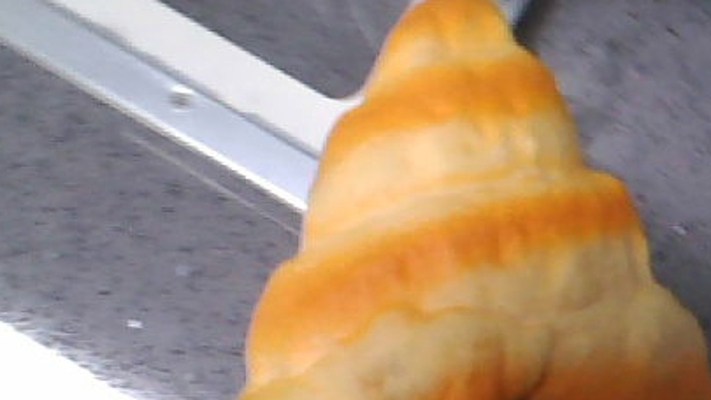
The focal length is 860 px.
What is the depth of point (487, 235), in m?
0.122
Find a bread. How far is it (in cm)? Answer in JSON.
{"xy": [467, 279], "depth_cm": 11.9}
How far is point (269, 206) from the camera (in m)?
0.328
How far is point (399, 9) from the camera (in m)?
0.345
